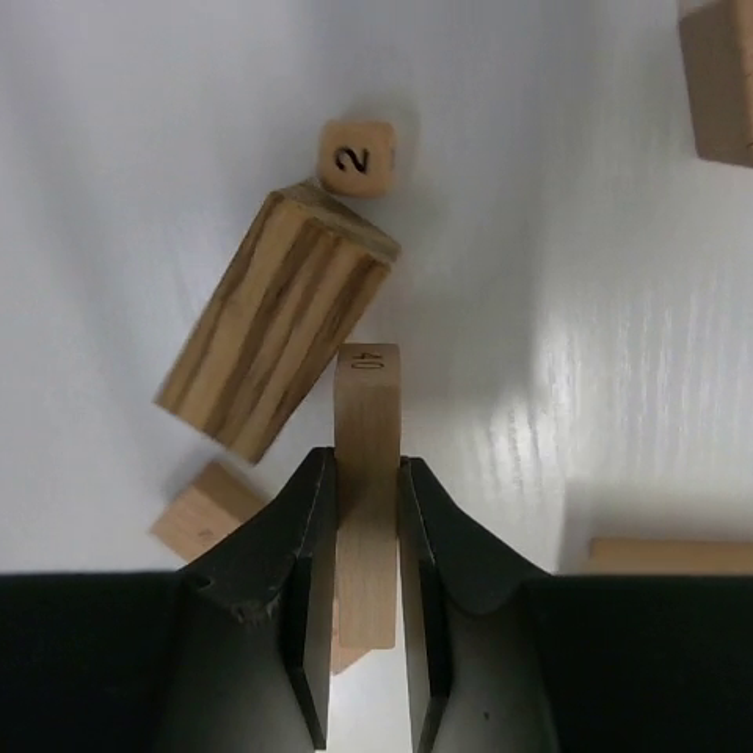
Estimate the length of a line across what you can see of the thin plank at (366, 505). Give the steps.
Actual span ≈ 7.5 cm
Edge pixels: (366, 652), (368, 344)
Span in pixels = √((368 - 366)² + (652 - 344)²) = 308 px
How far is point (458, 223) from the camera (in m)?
0.149
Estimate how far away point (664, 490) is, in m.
0.168
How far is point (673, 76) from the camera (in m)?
0.131
